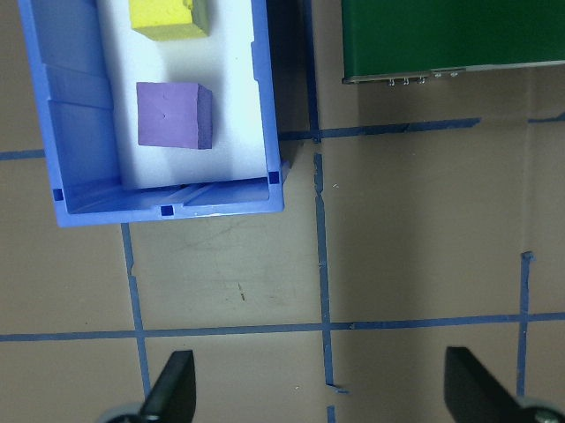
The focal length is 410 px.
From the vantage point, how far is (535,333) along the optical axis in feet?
1.635

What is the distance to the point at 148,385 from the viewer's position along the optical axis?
54.8 cm

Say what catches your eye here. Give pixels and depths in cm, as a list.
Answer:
- yellow block (167, 18): 37.1 cm
- purple block (174, 115): 38.5 cm

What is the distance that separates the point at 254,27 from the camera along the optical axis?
12.76 inches

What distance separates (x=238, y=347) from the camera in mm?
528

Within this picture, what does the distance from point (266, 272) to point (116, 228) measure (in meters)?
0.193

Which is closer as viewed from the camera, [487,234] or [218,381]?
[487,234]

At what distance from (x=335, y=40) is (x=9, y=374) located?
61.0cm

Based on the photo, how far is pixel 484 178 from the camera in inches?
18.38

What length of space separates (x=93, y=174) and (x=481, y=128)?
0.417 m

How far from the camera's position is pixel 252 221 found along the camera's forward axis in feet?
1.622

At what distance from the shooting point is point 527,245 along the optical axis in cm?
47.8

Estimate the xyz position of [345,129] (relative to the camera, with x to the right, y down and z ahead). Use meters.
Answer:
(0.068, -0.095, 0.466)

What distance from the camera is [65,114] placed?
0.369 metres

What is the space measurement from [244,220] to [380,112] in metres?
0.201

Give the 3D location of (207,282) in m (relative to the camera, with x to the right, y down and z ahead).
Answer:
(-0.099, 0.089, 0.513)

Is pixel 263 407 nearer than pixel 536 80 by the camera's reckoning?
No

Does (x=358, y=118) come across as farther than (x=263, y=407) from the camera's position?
No
